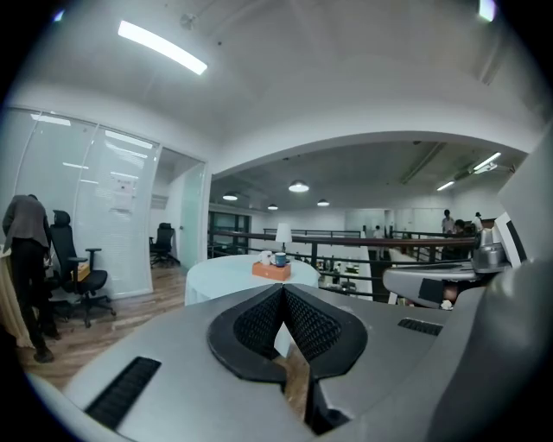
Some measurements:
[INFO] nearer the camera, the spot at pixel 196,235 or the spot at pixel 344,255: spot at pixel 196,235
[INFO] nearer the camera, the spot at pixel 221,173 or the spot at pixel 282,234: spot at pixel 282,234
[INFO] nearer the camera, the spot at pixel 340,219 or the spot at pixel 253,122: spot at pixel 253,122
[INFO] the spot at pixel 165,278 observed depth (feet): 7
